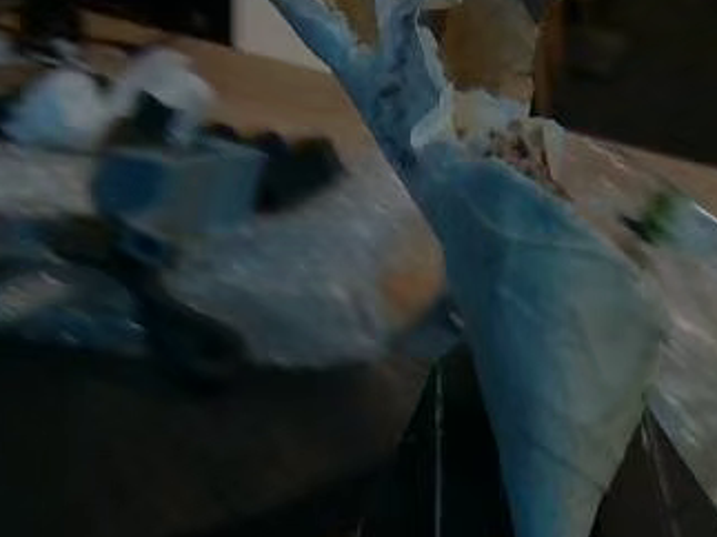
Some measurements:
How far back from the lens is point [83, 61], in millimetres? about 668 millimetres
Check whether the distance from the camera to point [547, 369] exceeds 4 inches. no
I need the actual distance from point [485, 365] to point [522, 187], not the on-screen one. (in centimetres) about 1.5 centimetres
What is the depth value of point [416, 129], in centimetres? about 8.8 centimetres
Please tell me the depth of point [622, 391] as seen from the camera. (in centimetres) about 7.0 centimetres
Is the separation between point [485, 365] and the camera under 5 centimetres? no
